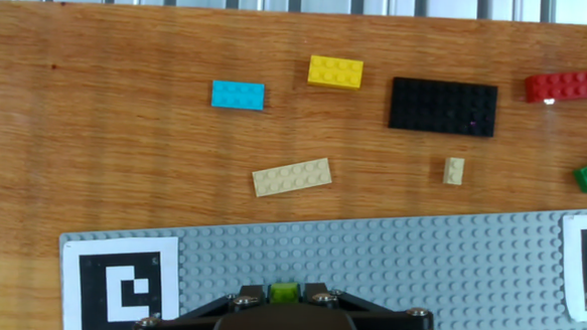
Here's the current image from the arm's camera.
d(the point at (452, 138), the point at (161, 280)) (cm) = 20
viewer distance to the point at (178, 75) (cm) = 29
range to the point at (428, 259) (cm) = 28
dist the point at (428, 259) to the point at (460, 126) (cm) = 8
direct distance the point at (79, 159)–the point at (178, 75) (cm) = 8
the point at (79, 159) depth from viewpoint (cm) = 29
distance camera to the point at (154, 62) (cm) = 29
